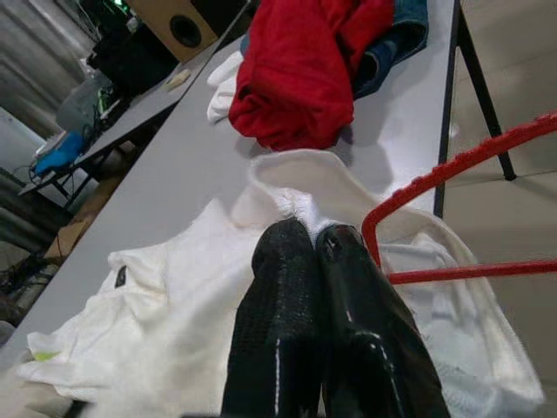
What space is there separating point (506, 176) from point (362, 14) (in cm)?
82.9

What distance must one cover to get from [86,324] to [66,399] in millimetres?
103

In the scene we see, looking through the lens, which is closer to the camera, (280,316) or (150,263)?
(280,316)

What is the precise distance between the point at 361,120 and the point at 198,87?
61.1 cm

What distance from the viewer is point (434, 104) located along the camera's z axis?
1.064 feet

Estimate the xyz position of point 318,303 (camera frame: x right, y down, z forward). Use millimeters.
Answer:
(7, 17, 64)

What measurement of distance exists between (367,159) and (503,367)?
212 mm

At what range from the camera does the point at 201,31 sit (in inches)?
44.15

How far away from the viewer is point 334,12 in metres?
0.388

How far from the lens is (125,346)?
1.111 feet

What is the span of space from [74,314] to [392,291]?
0.541m

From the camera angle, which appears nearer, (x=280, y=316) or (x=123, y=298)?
(x=280, y=316)

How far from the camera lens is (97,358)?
351mm

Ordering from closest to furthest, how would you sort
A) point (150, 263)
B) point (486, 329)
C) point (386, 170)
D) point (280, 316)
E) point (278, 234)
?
point (280, 316) → point (278, 234) → point (486, 329) → point (386, 170) → point (150, 263)

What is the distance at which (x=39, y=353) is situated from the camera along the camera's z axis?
40.1 cm

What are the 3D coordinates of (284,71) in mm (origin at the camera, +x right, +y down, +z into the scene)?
(4, -137, 354)

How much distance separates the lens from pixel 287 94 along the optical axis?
0.341 m

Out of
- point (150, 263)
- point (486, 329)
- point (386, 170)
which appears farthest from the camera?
point (150, 263)

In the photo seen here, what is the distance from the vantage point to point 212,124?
25.33 inches

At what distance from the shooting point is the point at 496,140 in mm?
109

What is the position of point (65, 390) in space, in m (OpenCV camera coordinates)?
(-0.203, 0.173, 0.332)

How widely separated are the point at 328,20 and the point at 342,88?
0.104m
